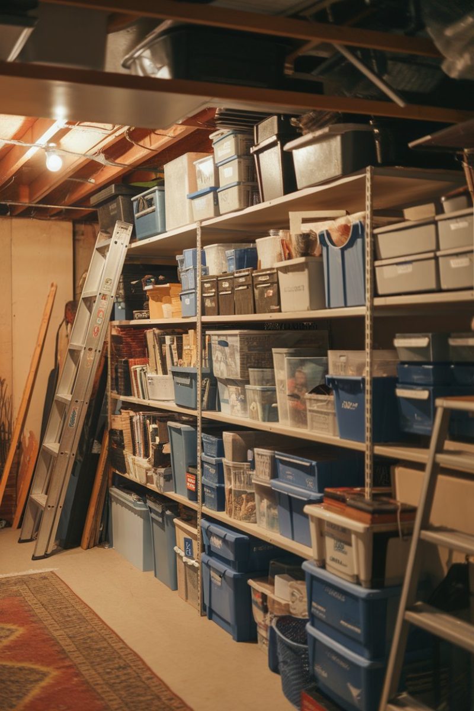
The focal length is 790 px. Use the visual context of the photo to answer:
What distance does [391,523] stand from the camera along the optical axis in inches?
118

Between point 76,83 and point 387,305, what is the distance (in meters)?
1.45

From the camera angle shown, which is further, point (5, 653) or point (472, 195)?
point (5, 653)

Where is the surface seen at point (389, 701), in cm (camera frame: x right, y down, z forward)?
(52, 118, 269)

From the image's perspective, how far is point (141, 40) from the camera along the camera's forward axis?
2.83 meters

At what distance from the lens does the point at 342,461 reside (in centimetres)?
365

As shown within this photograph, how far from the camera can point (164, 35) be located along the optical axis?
2758 mm

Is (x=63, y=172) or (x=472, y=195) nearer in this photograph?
(x=472, y=195)

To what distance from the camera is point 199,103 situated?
2881 millimetres

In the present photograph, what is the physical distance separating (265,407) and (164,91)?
6.13 ft

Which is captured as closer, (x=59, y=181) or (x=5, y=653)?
(x=5, y=653)

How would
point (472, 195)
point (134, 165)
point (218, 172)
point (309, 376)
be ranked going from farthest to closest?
1. point (134, 165)
2. point (218, 172)
3. point (309, 376)
4. point (472, 195)

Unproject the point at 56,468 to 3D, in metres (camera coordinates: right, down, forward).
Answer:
(-1.32, 0.83, 5.75)

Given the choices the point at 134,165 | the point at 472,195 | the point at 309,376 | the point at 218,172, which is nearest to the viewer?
the point at 472,195

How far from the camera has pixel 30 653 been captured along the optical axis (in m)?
4.07

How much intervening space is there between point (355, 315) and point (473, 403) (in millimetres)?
867

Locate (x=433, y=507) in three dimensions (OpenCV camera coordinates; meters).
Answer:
(0.76, 0.59, 3.05)

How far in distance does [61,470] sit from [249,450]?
2.00 meters

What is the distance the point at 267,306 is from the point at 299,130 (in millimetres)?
879

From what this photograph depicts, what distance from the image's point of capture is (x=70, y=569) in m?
5.50

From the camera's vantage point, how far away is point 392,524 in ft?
9.86

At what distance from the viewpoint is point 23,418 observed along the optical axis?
6.61 metres

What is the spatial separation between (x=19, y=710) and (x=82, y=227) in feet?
16.0
